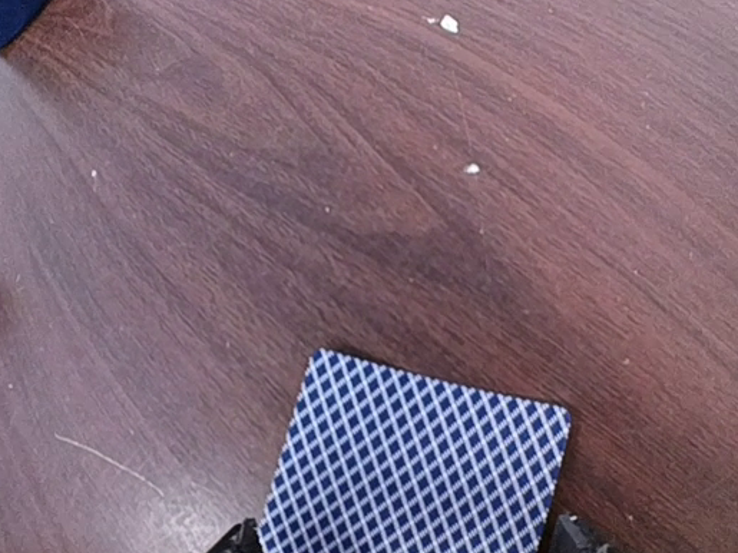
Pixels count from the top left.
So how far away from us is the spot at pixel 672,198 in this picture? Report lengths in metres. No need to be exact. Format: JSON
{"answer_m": 0.10}

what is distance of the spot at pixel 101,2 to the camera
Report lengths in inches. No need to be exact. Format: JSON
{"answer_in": 9}

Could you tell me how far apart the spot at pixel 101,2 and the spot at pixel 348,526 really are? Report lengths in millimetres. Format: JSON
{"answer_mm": 287}

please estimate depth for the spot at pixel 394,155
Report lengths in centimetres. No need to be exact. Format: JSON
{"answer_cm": 13}

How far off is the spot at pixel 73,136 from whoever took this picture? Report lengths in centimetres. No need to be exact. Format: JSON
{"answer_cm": 18}

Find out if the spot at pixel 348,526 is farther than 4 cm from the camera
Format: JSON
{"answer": true}

